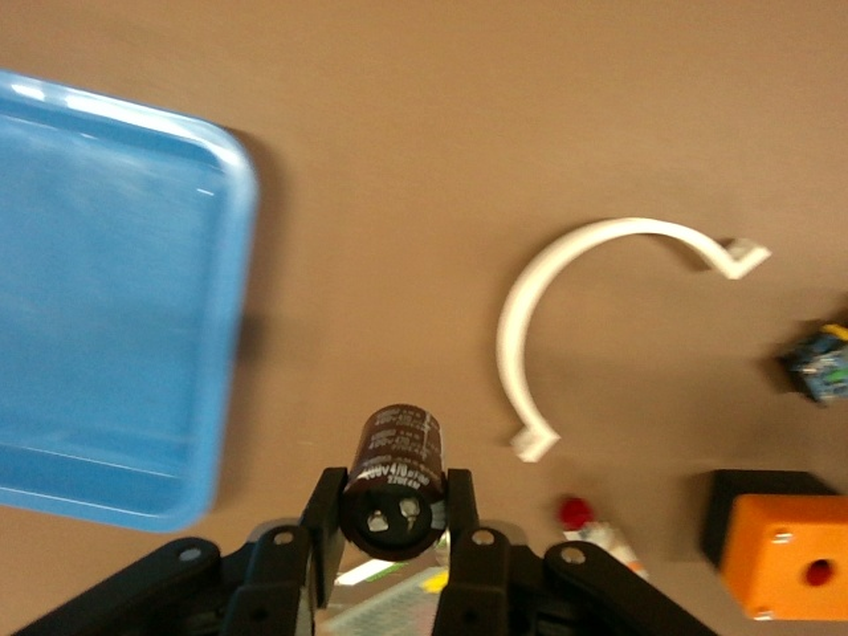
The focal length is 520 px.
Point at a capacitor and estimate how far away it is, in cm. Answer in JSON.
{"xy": [394, 475], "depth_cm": 13.9}
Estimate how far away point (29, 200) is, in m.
0.312
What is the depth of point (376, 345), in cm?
34.2
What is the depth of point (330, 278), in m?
0.331
